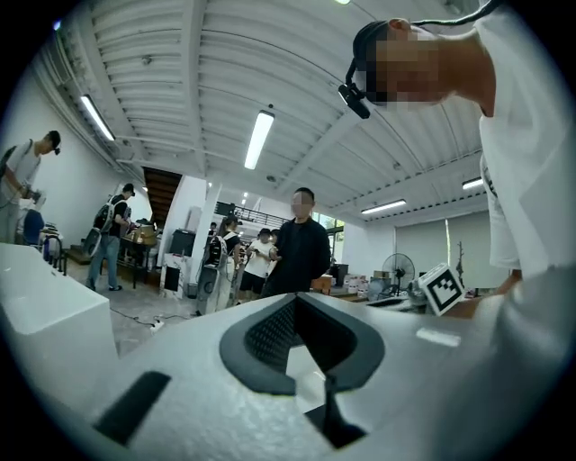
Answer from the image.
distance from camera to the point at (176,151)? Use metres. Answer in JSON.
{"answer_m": 2.267}
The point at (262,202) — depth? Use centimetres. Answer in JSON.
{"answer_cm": 705.5}
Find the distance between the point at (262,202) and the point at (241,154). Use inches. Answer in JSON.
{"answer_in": 185.1}
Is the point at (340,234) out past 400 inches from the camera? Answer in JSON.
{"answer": false}
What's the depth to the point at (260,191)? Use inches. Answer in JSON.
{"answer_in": 136.3}
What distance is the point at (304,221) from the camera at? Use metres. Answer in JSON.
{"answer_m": 1.185}
